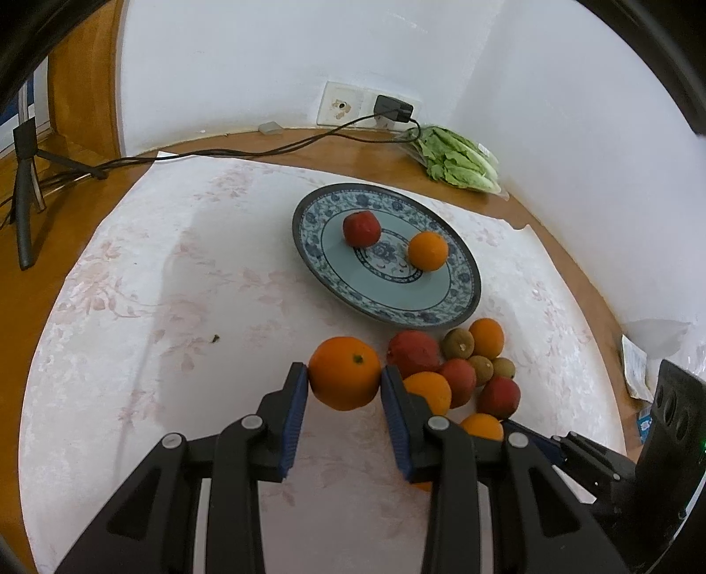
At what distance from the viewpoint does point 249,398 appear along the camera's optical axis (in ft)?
0.450

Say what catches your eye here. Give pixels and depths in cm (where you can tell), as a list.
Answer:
- tripod (24, 190)
- plate (459, 290): 22.7 cm

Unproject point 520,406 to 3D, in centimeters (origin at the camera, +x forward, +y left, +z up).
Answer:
(18.3, -15.2, -8.9)

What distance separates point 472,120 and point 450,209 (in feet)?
1.433

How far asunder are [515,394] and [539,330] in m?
0.141

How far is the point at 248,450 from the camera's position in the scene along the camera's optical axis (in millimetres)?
68

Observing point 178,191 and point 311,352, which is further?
point 178,191

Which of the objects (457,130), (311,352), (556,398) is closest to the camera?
(311,352)

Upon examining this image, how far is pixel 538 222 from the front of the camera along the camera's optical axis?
502 mm

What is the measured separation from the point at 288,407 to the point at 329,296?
11.4cm

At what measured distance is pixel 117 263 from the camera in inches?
6.08

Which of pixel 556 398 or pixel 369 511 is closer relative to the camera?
pixel 369 511

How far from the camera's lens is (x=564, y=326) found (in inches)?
10.40

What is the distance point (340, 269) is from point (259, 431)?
0.490 feet

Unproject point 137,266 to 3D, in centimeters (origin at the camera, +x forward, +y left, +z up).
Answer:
(16.0, 15.4, 2.7)

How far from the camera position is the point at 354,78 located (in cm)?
36.6

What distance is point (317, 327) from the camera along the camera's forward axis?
0.177 metres

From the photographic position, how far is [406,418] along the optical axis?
82 millimetres
